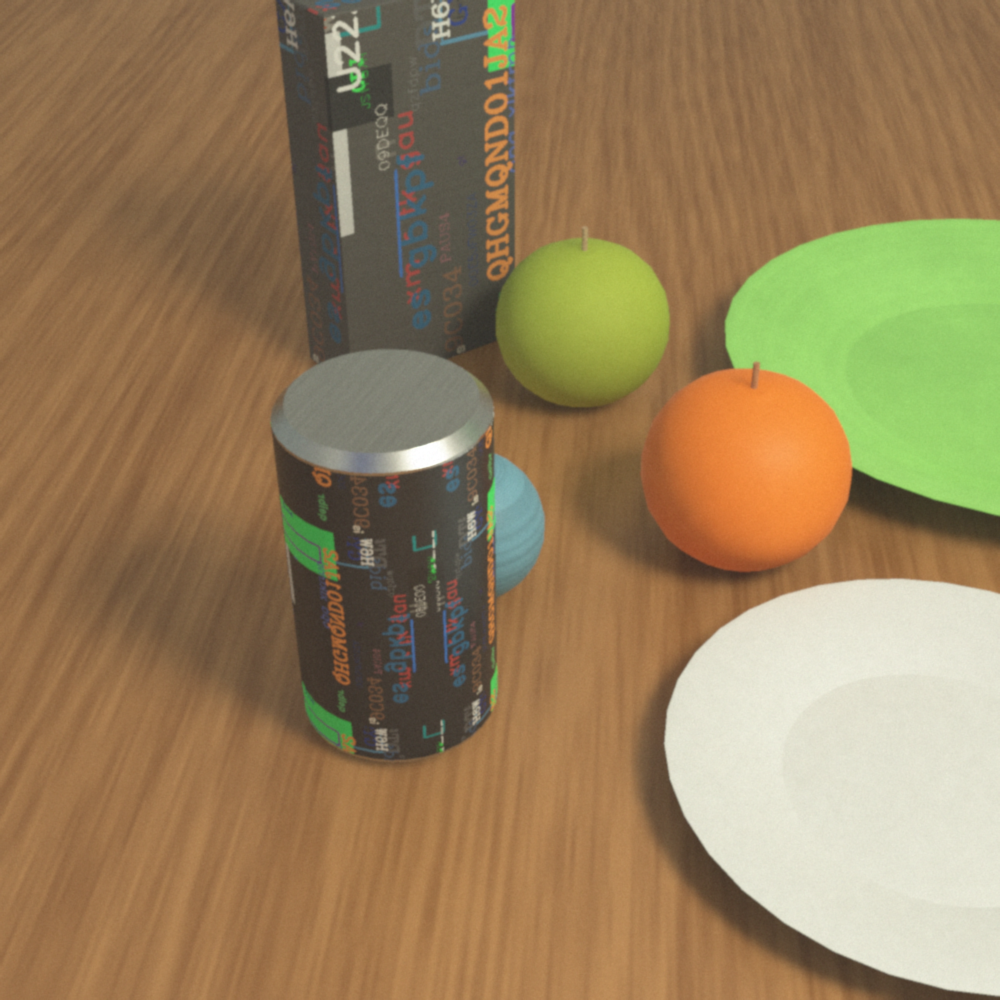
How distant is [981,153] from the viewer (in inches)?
34.76

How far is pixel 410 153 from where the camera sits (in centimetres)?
61.7

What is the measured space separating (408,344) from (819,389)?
0.187 metres

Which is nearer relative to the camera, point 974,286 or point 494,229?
point 494,229

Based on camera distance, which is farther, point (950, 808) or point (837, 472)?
point (837, 472)

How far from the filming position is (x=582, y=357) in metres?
0.609

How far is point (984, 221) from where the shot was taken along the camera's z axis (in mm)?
751

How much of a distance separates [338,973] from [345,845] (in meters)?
0.047

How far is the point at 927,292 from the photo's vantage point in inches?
28.46

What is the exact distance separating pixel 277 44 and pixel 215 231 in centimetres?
31.4

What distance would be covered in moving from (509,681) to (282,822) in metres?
0.096

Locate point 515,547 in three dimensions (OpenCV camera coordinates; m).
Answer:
(0.005, 0.017, 0.512)

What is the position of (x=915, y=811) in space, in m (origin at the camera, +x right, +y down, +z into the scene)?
(0.129, 0.097, 0.451)

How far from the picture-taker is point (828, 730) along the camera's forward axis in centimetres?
48.0

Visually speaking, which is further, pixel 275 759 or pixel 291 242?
pixel 291 242

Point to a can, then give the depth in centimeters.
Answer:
[390, 550], 41.9 centimeters

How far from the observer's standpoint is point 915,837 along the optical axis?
17.43 inches

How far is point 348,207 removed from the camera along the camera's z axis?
611mm
